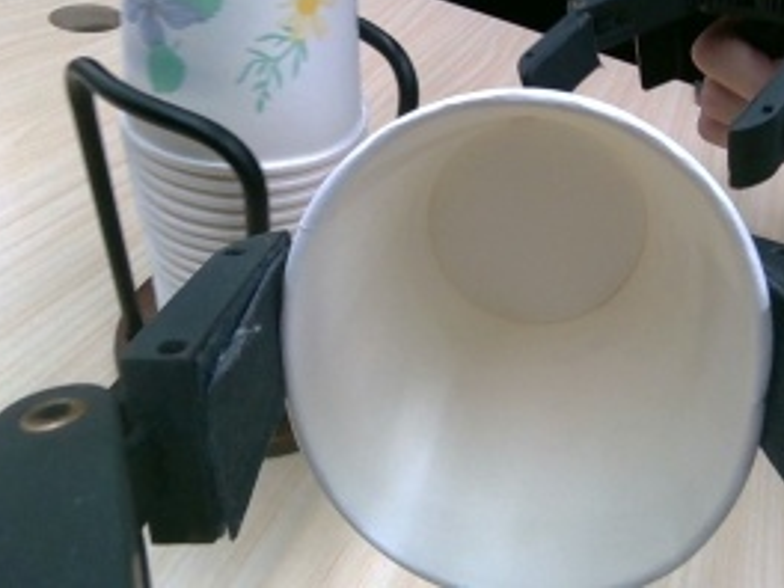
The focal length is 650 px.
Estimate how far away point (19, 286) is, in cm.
26.6
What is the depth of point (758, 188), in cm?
45.1
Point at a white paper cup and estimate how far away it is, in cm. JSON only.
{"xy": [530, 325], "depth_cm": 11.8}
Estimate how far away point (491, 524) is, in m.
0.09
